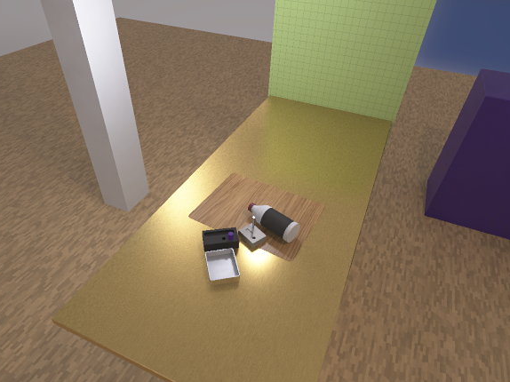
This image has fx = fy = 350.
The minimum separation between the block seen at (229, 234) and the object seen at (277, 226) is 75 mm.
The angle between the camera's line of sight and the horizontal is 38°.
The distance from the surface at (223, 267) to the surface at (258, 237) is 150 mm.
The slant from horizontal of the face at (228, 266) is 0°.
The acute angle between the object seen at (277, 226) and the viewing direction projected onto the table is 51°.
